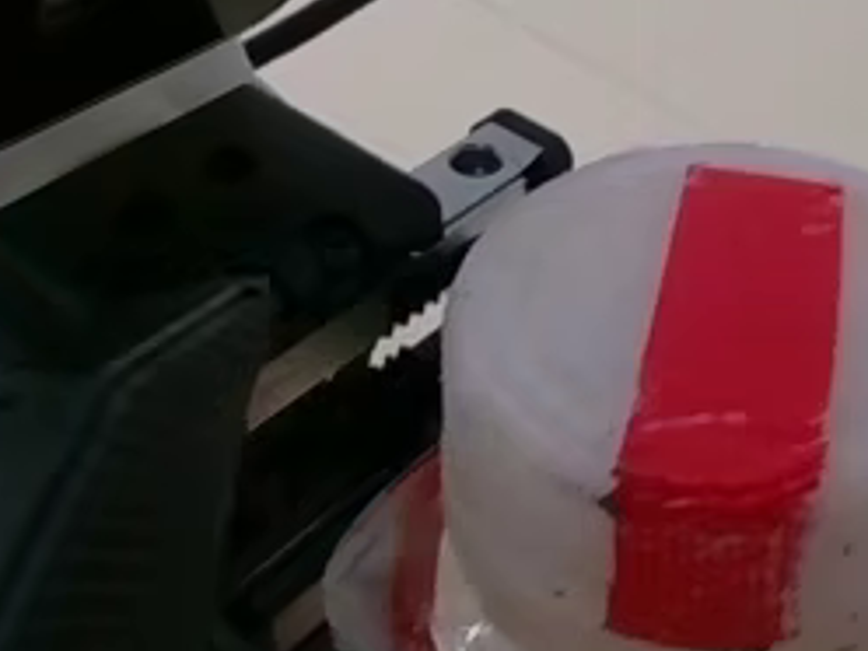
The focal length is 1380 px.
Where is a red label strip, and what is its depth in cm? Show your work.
Position in the image: (726, 439)
Edge pixels: (637, 390), (829, 432)
Apparent span = √((829 - 637)² + (432 - 390)²) = 197 px
Real span ≈ 1.3 cm
Depth = focal length × real span / apparent span = 1380 × 1.3 / 197 = 9.1 cm
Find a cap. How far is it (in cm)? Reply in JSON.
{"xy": [733, 365], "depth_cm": 9.2}
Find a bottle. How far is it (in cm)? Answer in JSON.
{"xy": [701, 579], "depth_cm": 8.8}
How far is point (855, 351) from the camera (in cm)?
9.3
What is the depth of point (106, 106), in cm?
14.4
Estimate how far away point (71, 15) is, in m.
0.115
